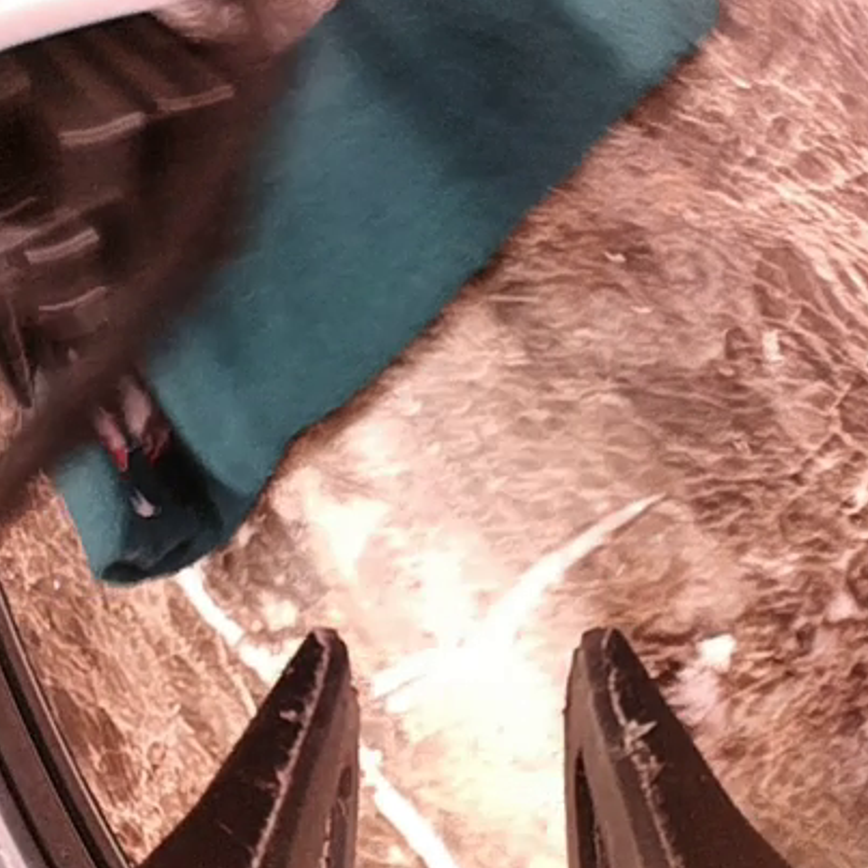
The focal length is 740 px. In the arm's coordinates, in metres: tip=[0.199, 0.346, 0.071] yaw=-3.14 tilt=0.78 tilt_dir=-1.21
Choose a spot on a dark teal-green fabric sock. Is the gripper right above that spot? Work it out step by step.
Dark teal-green fabric sock: at (505, 31)
Where the gripper would land: (571, 599)
Gap right in the image ≈ -0.010 m
Gap up in the image ≈ 0.120 m
Image right, in the arm's axes = (cos(yaw), sin(yaw)) = (cos(-3.14), sin(-3.14)) = (-1.000, -0.002)
Image up, in the arm's axes = (-sin(yaw), cos(yaw)) = (0.002, -1.000)
Move = gap right × image right + gap up × image up = -0.010 × (-1.000, -0.002) + 0.120 × (0.002, -1.000) = (0.010, -0.120) m
Goal = tip + move = (0.199, 0.346) + (0.010, -0.120) = (0.209, 0.226) m
Length of the move = √(0.010² + (-0.120)²) = 0.120 m
Lined up (within 0.02 m)? 0.120 ≥ 0.02, so no
